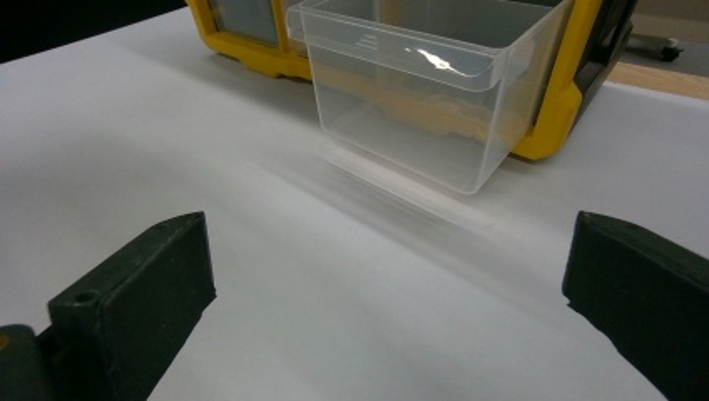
Question: I'd like the distance from the camera to the spot at (273, 107). Report lengths in centimetres. Return JSON.
Answer: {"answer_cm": 32.4}

Question: What depth would a depth sensor at the camera report for the spot at (338, 122) in centimetres? Return JSON.
Answer: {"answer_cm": 23.0}

Question: Judging by depth only, is the spot at (437, 77) nearer to the viewer than the spot at (303, 112)? Return JSON.
Answer: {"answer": true}

Question: Work out how far the spot at (321, 199) is from the camera's viewpoint. Report lengths in centimetres. Return JSON.
Answer: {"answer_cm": 23.3}

Question: How much distance separates the camera from the spot at (460, 109) in centimetres? Return JSON.
Answer: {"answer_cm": 16.9}

Question: Say the depth of the spot at (581, 139). Report lengths in centimetres. Return JSON.
Answer: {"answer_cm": 25.9}

